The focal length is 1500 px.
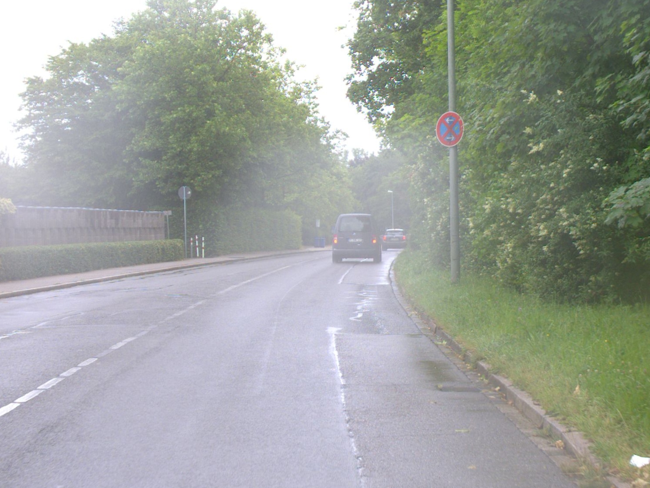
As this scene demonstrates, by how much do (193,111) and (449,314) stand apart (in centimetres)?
5188

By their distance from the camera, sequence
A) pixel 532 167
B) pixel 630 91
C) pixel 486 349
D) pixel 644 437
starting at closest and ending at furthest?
pixel 644 437 → pixel 486 349 → pixel 630 91 → pixel 532 167

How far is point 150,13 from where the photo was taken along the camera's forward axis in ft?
243

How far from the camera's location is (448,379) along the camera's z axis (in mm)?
14050

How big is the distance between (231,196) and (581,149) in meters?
58.1

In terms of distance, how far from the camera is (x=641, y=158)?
18268mm

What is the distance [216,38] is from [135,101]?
501 cm

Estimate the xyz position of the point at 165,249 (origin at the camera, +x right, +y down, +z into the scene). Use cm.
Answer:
(-620, 19, 5830)

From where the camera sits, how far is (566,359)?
12934 millimetres

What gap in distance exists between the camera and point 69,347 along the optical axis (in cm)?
1766

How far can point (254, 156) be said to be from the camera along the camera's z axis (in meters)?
73.1

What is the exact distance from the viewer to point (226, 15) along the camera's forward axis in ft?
247

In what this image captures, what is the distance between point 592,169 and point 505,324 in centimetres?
229

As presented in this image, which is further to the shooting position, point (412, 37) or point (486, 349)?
point (412, 37)

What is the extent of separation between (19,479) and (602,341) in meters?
6.67

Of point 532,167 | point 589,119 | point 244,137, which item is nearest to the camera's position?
point 589,119

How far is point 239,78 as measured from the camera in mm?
75851

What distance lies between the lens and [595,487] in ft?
28.0

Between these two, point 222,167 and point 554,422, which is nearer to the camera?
point 554,422

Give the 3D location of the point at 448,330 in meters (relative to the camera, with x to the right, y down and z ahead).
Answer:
(1.67, 1.16, 20.24)

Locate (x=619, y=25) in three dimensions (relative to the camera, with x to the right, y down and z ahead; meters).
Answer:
(3.45, -2.54, 17.60)

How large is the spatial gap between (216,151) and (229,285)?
3954 centimetres

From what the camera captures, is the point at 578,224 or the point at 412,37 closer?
the point at 578,224
